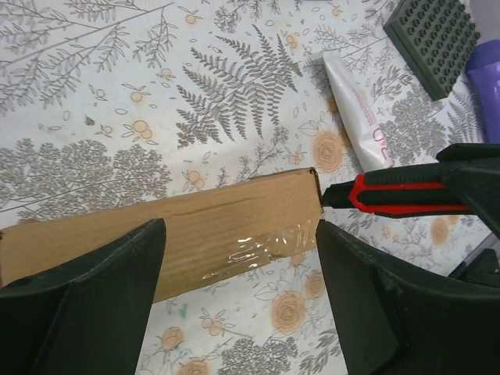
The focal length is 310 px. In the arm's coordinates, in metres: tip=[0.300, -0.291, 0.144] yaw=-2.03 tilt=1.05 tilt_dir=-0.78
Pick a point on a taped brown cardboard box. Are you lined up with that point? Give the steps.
Taped brown cardboard box: pixel (203, 219)
Where the gripper would land, going straight down: (218, 225)
Gap right in the picture: about -0.009 m
Gap up in the picture: about 0.005 m
Picture right, in the arm's axes = (cos(yaw), sin(yaw)) = (cos(-2.03), sin(-2.03)) = (-0.443, -0.896)
Picture up, in the arm's axes = (-sin(yaw), cos(yaw)) = (0.896, -0.443)
Move = gap right * picture right + gap up * picture up = -0.009 * (-0.443, -0.896) + 0.005 * (0.896, -0.443) = (0.008, 0.006) m
New position = tip + move = (0.300, -0.291) + (0.008, 0.006) = (0.308, -0.285) m
Length of the move = sqrt(0.008^2 + 0.006^2) = 0.010 m
Lined up (within 0.02 m)? 0.010 < 0.02, so yes
